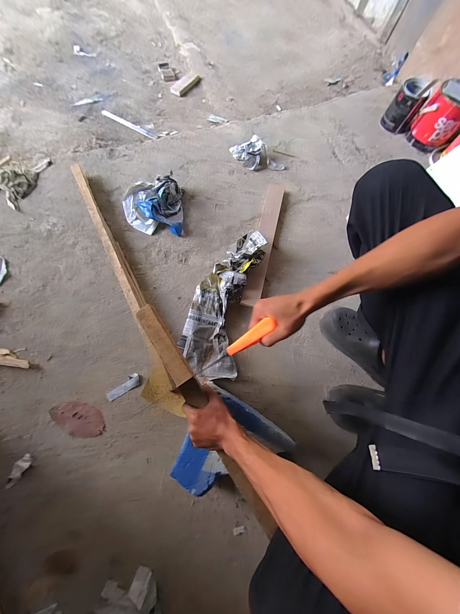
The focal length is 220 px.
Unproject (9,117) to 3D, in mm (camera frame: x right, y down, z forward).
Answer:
(-871, -748, 851)

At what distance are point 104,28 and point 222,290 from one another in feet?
4.76

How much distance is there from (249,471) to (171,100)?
1.35 meters

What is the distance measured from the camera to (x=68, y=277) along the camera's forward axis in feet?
2.14

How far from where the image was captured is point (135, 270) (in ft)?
2.22

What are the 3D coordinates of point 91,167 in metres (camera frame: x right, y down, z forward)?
(-0.493, -0.495, 0.768)

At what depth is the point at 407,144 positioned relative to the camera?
0.91m

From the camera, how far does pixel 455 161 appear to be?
0.79 meters

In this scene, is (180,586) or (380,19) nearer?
(180,586)

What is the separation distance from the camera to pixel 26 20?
3.322 feet

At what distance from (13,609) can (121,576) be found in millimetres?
214

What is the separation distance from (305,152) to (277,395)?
92.4 cm

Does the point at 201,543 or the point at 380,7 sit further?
the point at 380,7

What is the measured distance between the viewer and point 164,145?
82.3cm

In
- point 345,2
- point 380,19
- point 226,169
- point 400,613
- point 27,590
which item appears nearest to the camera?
point 400,613

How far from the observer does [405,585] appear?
165mm

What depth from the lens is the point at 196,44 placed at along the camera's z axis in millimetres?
1077

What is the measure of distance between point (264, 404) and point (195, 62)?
1.48 meters

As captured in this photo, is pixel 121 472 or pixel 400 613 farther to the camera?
pixel 121 472

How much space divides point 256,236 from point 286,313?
1.266ft

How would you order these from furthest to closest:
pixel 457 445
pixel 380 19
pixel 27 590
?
pixel 380 19 → pixel 27 590 → pixel 457 445

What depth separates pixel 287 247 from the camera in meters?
0.73

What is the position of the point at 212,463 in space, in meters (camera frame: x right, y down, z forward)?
(-0.037, 0.342, 0.472)
